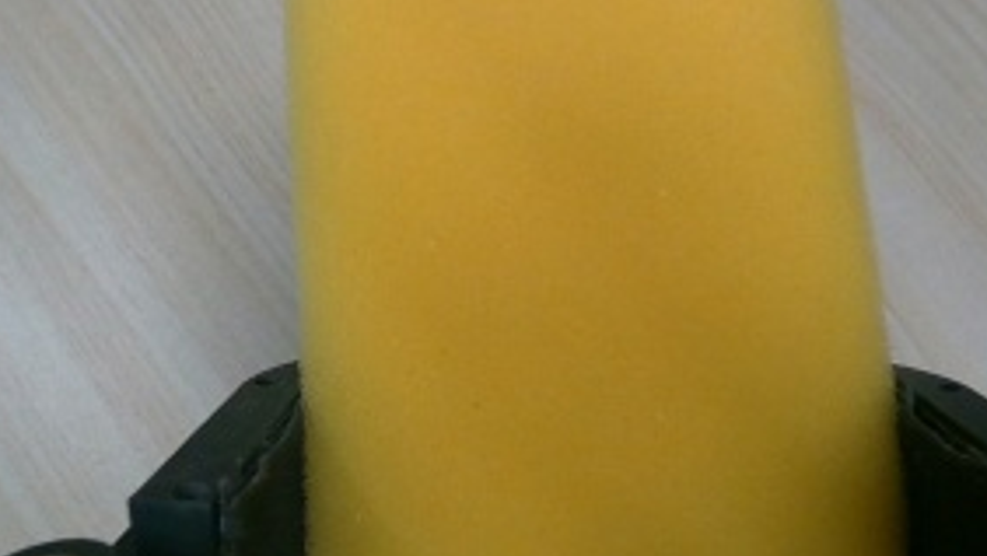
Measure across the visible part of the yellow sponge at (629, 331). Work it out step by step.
Real span: about 6.6 cm
Edge pixels: (305, 346), (878, 320)
Apparent span = sqrt((878 - 305)^2 + (346 - 320)^2) = 574 px
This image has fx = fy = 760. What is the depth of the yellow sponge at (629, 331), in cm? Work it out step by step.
Distance from the camera = focal length * real span / apparent span = 760 * 6.6 / 574 = 8.7 cm
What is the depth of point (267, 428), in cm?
7.8
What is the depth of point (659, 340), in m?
0.09
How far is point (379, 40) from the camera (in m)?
0.09
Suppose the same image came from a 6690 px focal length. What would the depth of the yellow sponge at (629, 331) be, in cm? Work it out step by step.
Distance from the camera = focal length * real span / apparent span = 6690 * 6.6 / 574 = 76.9 cm
